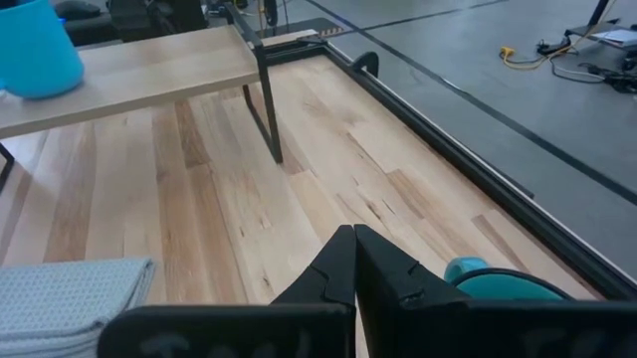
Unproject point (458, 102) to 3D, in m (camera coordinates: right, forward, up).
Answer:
(0.937, 2.173, 0.521)

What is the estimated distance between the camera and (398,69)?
2571 millimetres

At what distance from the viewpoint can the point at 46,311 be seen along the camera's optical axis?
0.311 metres

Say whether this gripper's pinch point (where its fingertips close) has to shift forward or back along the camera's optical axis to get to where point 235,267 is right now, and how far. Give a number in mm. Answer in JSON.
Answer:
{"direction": "forward", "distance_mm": 251}

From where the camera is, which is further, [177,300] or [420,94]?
[420,94]

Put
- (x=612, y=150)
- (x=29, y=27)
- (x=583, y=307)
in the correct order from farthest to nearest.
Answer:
1. (x=612, y=150)
2. (x=29, y=27)
3. (x=583, y=307)

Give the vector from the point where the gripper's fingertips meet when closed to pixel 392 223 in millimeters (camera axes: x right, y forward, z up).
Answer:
(79, 286, -35)

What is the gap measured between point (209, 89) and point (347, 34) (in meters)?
3.128

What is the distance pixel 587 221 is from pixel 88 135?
1.826m

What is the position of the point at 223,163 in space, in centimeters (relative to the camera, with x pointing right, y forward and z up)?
(-14.7, 49.4, 2.5)

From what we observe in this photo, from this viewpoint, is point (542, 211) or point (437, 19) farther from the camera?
point (437, 19)

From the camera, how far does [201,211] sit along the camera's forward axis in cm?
42.3

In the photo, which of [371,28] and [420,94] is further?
[371,28]

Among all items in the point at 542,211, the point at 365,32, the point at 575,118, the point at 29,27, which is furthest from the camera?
the point at 365,32

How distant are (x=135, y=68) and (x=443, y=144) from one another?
438mm

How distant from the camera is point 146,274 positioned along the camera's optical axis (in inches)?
13.61

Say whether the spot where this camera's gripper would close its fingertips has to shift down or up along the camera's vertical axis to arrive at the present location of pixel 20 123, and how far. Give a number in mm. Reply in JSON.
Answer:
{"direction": "up", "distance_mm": 76}

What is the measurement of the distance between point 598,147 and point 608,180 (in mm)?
284

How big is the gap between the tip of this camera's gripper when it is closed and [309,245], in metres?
0.276

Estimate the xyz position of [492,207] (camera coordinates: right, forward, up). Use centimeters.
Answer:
(21.7, 40.5, -3.5)

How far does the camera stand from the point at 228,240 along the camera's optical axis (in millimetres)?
388

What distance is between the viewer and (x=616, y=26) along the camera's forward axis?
2.624 m

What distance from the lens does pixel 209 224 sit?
40.7 cm

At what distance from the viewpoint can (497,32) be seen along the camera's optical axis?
9.814ft

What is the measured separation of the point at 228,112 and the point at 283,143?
150 mm

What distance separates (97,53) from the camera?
0.453 metres

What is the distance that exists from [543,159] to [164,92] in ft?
6.353
